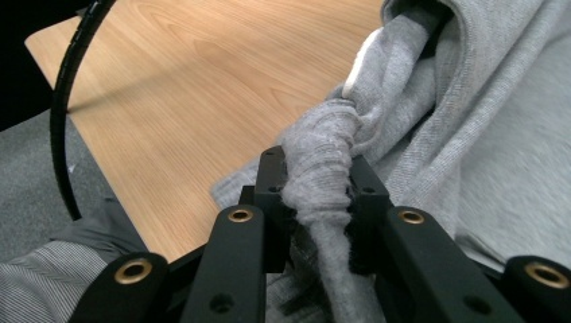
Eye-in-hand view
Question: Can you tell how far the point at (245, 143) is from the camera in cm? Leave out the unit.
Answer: 21.0

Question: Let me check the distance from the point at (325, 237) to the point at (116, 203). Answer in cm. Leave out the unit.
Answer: 24.0

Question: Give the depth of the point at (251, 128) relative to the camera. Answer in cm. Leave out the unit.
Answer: 21.8

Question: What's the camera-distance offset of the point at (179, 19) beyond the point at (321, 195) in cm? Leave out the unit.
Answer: 27.0

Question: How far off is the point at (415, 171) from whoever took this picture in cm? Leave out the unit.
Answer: 12.5

